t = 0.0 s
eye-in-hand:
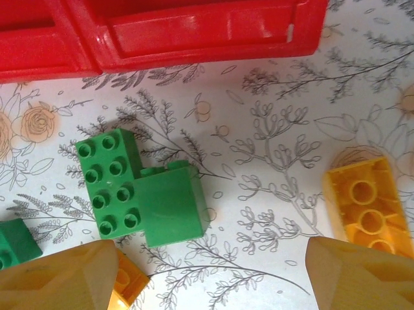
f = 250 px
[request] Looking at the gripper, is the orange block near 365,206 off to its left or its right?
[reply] right
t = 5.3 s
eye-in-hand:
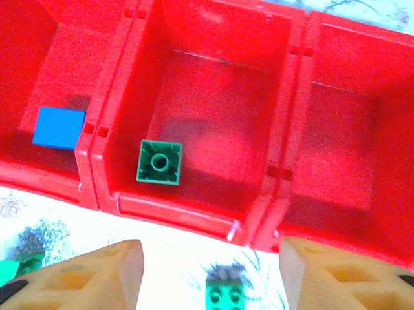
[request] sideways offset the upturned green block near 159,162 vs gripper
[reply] left: 0.040 m
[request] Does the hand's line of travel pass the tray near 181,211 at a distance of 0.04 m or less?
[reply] no
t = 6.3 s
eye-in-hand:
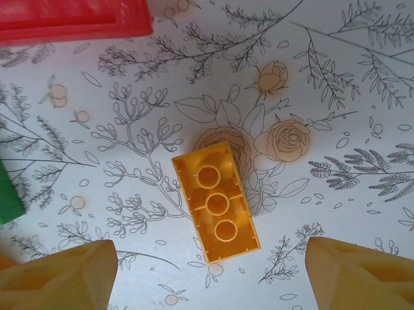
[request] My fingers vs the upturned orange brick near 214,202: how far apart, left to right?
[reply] right: 0.003 m
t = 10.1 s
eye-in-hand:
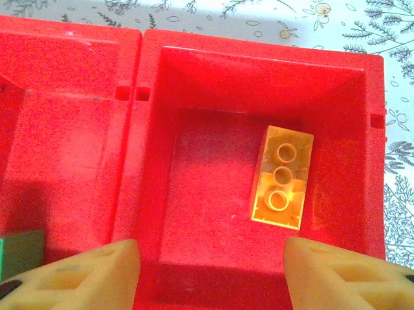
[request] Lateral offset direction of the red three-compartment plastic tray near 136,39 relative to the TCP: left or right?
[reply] left
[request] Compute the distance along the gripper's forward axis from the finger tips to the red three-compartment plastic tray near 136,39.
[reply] ~0.066 m
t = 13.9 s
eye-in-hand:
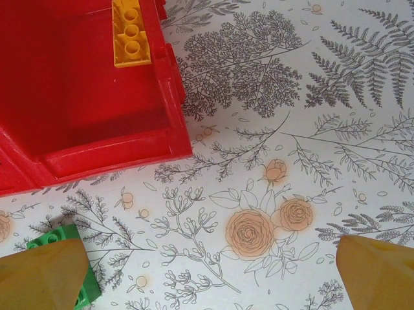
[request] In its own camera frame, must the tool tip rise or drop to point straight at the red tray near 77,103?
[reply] up
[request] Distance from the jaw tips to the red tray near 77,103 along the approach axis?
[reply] ~0.161 m
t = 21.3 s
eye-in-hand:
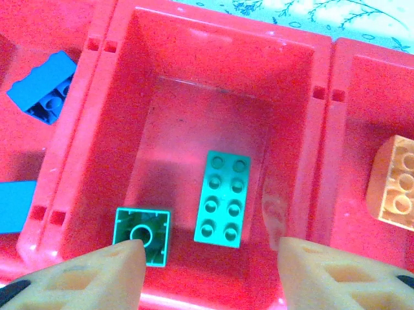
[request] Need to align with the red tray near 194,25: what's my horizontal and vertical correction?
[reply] left: 0.009 m, up: 0.078 m
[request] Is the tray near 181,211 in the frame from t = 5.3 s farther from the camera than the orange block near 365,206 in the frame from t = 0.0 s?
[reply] yes
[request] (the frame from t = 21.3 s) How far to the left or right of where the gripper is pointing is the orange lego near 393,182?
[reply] right: 0.133 m
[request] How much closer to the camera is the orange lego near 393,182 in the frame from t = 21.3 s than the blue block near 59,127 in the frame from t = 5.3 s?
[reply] 0.028 m
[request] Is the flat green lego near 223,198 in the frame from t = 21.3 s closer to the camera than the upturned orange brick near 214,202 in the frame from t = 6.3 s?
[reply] no
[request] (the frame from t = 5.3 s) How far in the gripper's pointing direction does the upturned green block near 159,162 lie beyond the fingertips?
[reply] ~0.112 m
